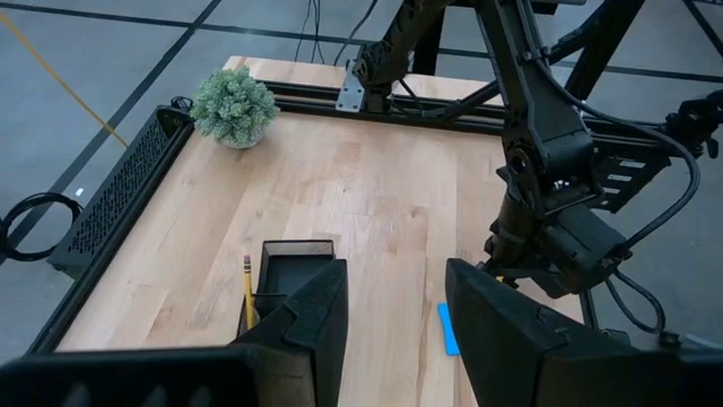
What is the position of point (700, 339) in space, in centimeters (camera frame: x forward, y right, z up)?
(135.2, 125.6, -49.5)

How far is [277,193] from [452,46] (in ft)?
7.269

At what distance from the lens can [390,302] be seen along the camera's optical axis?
542mm

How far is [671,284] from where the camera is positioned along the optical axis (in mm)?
1485

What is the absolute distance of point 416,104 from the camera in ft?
2.575

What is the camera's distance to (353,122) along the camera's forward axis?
77.5 cm

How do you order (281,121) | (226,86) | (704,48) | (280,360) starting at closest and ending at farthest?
(280,360) < (226,86) < (281,121) < (704,48)

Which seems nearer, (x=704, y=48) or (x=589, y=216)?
(x=589, y=216)

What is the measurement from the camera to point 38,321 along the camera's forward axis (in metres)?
1.315

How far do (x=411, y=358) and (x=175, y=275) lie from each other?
37.4 centimetres

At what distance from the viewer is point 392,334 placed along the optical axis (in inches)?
20.25

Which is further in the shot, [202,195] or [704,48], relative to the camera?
[704,48]

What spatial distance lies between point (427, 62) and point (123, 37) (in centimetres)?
241.9

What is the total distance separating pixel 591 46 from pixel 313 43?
2.207 m

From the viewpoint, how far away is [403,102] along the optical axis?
789 mm

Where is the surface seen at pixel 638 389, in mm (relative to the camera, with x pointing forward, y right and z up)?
(41, 31, -21)

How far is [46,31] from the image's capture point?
98.15 inches

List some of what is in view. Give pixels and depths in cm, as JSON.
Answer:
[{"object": "yellow pencil", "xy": [249, 287], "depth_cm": 43.9}]
